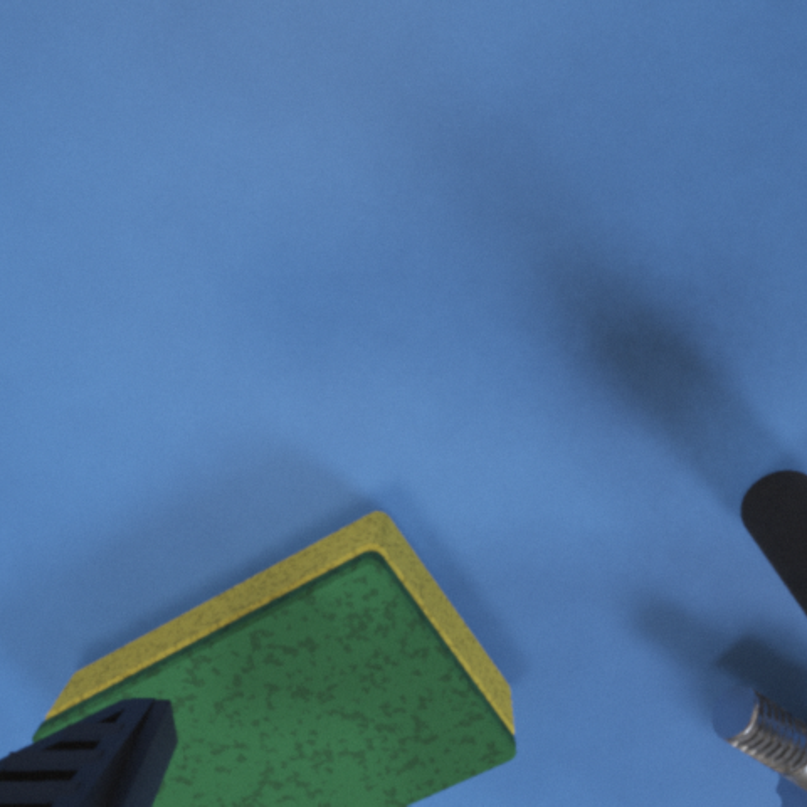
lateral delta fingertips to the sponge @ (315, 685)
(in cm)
4.2 cm left
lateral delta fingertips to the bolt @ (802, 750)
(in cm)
8.4 cm right
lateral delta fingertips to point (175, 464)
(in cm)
8.0 cm left
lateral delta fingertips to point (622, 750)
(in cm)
4.5 cm right
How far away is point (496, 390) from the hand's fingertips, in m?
0.092 m
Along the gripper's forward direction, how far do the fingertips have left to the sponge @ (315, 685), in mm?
65 mm
